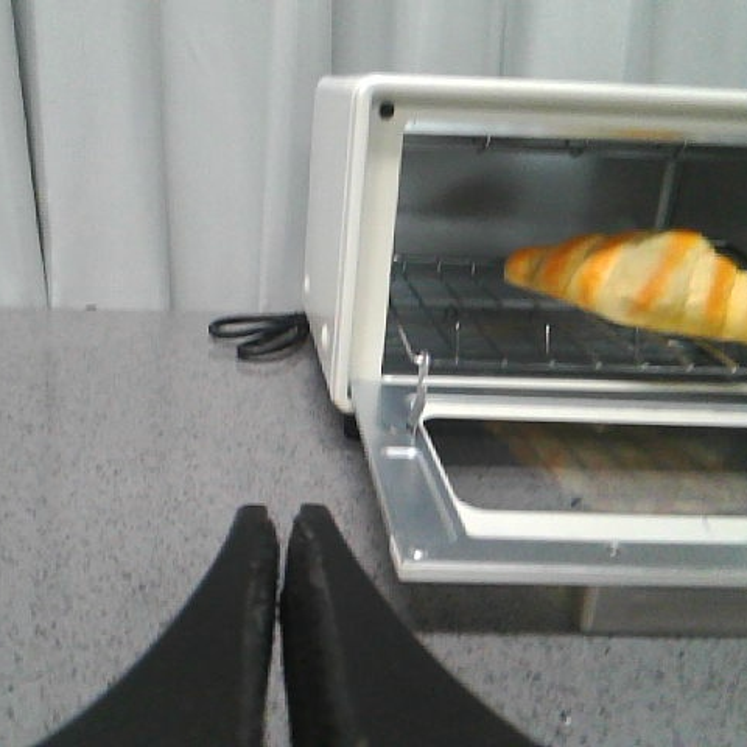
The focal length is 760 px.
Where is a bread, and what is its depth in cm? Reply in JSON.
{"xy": [663, 280], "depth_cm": 40.9}
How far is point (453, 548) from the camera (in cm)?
28.9
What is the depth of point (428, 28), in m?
0.626
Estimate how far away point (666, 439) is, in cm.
46.2
